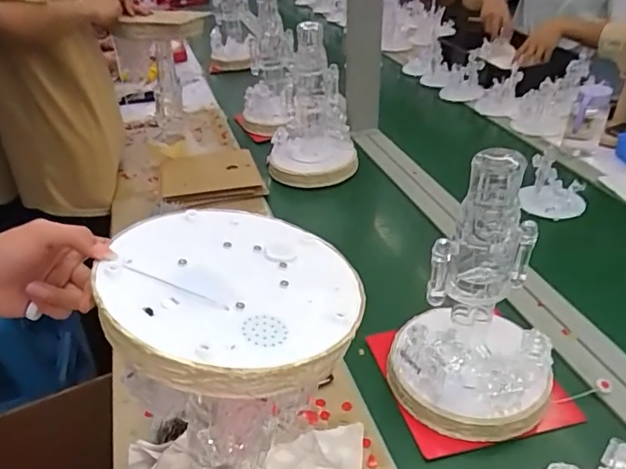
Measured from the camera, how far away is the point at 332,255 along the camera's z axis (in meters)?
0.47

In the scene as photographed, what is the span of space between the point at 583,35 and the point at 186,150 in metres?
1.18

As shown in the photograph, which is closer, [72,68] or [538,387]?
[538,387]

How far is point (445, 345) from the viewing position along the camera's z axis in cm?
63.5

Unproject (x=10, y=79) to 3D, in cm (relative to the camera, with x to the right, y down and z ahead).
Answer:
(-58.8, -30.0, 99.8)

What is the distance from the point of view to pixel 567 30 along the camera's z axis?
5.181 ft

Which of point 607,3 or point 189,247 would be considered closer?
point 189,247

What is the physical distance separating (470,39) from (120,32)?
1.18m

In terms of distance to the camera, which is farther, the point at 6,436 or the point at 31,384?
the point at 31,384

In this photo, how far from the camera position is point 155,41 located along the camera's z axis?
125.8 cm

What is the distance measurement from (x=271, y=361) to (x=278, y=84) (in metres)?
1.25

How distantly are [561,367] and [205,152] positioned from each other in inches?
39.06

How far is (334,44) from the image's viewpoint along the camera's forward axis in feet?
8.58

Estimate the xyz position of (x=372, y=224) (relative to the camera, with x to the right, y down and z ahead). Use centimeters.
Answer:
(13.4, -2.1, 121.1)

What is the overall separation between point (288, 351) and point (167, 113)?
1.09 metres

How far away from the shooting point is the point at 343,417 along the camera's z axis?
690 mm

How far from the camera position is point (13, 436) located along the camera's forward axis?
1.26 meters

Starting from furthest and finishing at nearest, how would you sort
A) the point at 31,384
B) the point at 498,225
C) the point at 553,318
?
the point at 31,384 → the point at 553,318 → the point at 498,225

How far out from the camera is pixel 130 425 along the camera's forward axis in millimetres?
694

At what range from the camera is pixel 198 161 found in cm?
134.2

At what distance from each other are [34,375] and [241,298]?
1.27m

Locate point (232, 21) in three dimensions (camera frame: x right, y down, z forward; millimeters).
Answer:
(-343, -891, 2236)

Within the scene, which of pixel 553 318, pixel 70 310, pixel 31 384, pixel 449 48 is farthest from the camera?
pixel 449 48
